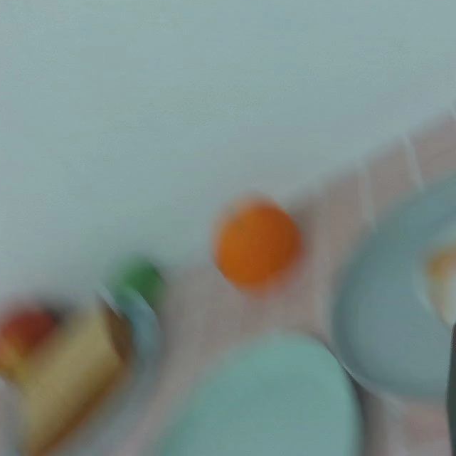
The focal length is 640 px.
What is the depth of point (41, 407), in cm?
55.1
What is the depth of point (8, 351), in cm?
64.7
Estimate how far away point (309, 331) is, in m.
0.441
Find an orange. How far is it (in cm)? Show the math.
Position in the image: (260, 240)
Edge pixels: (224, 275), (285, 211)
Span in the image = sqrt((285 - 224)^2 + (275 - 211)^2) = 88 px
Physical span ≈ 7.4 cm
Depth = focal length * physical span / span in the image = 640 * 7.4 / 88 = 53.8 cm
